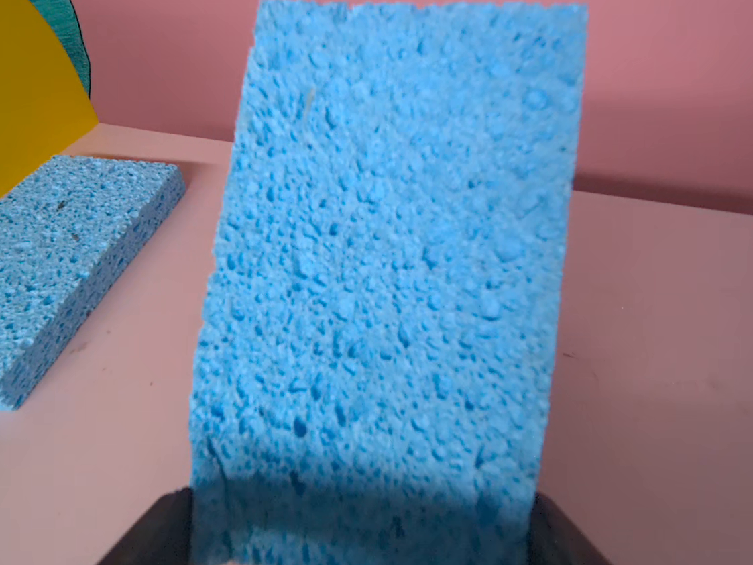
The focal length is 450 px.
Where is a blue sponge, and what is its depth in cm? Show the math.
Location: (374, 366)
Edges: (209, 284), (556, 325)
Span in pixels = sqrt((556 - 209)**2 + (325 - 284)**2) = 349 px
Physical span ~ 6.8 cm
Distance = focal length * physical span / span in pixels = 450 * 6.8 / 349 = 8.8 cm
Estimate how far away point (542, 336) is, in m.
0.082
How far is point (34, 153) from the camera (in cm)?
25.4
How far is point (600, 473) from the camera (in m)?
0.122
